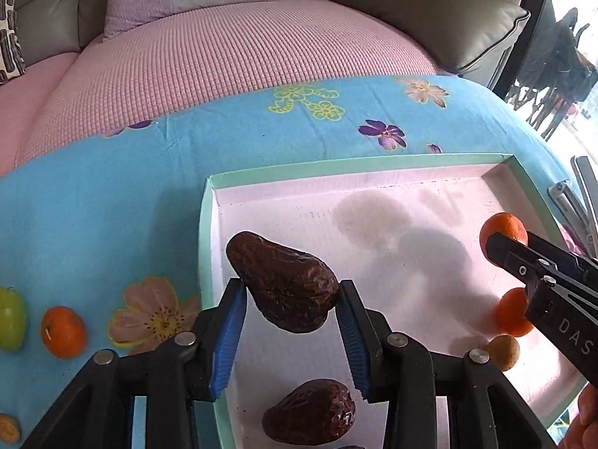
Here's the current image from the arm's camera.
Do you think the dark brown wrinkled fruit near (294, 289) or the blue flowered cloth is closer to the camera? Answer: the dark brown wrinkled fruit
i wonder if the dark brown wrinkled fruit near (294, 289) is wider than 0.051 meters
Reply YES or NO. Answer: NO
